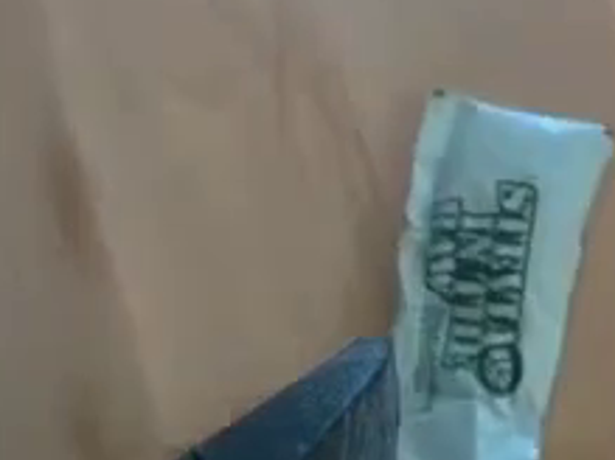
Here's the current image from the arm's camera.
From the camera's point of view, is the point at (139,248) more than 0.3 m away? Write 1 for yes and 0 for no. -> 0
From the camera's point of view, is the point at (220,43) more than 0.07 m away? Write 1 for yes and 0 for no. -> 1
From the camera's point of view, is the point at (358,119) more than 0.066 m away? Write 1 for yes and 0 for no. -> 1
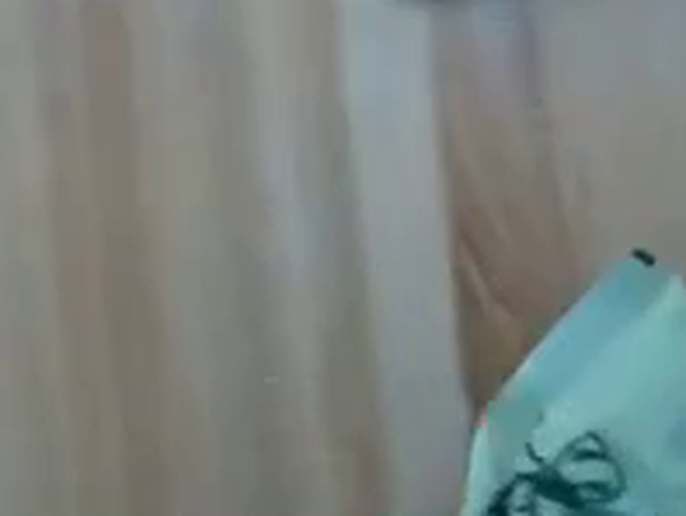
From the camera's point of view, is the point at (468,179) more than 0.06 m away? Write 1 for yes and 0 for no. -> 1
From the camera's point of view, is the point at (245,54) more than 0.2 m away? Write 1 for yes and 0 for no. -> 0
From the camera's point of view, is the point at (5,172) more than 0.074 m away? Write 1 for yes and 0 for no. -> 1
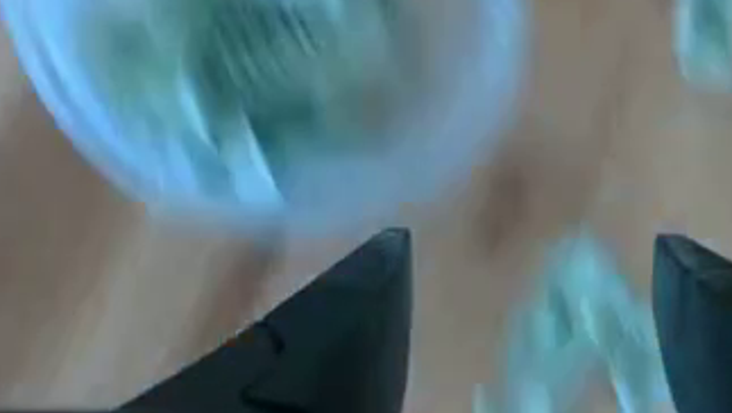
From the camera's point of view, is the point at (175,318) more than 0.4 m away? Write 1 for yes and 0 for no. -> 0
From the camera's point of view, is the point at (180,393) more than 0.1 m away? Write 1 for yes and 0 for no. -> 0
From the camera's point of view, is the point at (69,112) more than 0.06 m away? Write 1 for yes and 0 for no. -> 1
